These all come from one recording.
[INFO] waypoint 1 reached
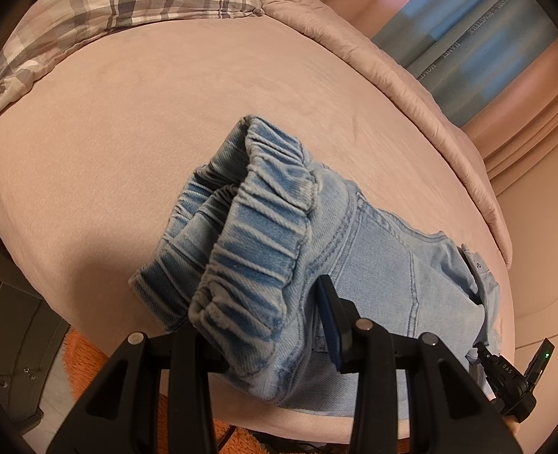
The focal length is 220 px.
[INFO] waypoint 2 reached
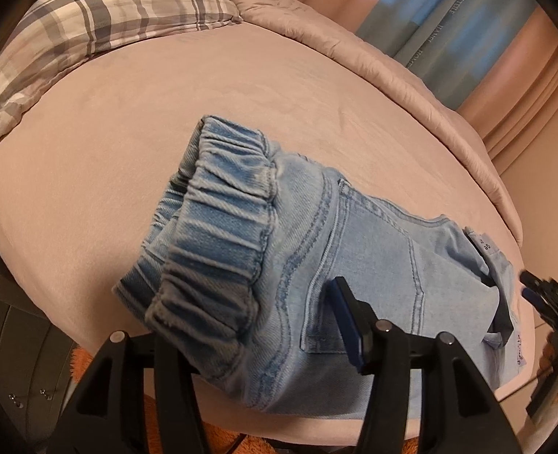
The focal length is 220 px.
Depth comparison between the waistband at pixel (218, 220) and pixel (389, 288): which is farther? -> pixel (389, 288)
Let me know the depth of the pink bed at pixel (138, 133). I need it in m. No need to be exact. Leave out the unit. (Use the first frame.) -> 0.11
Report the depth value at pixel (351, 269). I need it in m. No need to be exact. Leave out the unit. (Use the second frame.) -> 0.13
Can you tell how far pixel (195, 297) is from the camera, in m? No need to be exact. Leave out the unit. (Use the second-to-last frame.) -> 0.07
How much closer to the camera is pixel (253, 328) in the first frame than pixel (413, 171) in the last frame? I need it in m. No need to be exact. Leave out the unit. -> 0.21
